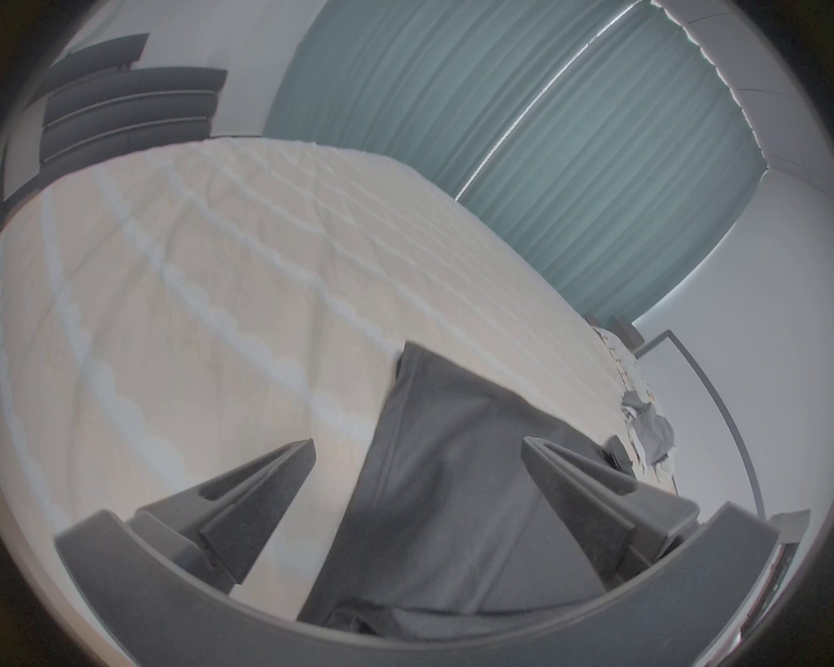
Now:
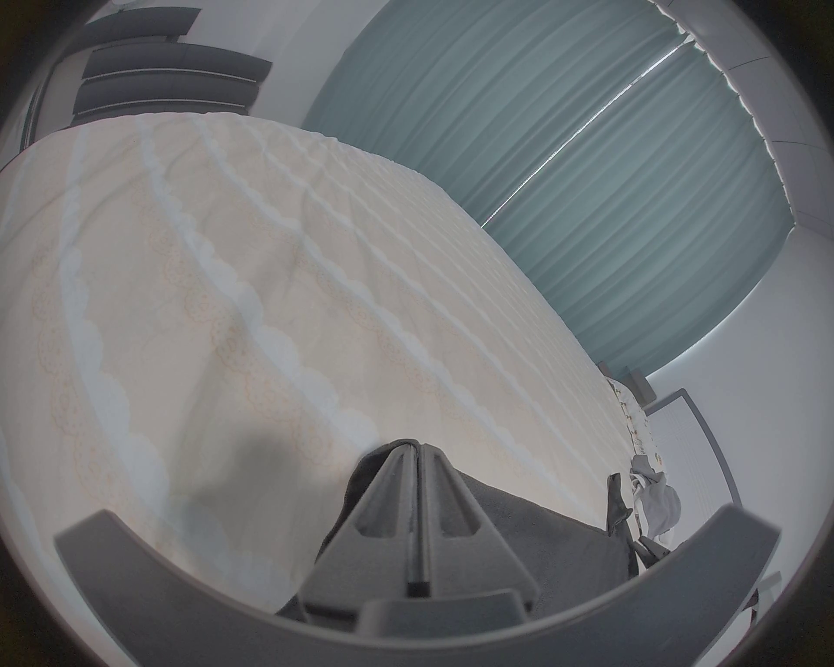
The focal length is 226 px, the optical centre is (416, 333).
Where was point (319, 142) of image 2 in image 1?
[304, 151]
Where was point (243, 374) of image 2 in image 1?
[329, 322]
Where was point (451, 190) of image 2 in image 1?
[422, 167]
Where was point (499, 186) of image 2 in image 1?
[468, 157]
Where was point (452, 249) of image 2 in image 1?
[433, 227]
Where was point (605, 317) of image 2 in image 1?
[586, 269]
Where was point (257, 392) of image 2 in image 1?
[340, 331]
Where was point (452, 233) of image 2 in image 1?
[431, 212]
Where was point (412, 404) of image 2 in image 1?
[425, 334]
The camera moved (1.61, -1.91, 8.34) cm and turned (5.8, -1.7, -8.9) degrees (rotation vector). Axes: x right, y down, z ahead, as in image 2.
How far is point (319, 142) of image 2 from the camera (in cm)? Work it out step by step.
Match in image 1: (304, 151)
Lens distortion: too large to triangulate
Estimated depth ≈ 32.5 cm
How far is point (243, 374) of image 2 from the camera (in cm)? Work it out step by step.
Match in image 1: (329, 322)
Lens distortion: too large to triangulate
Estimated depth ≈ 8.4 cm
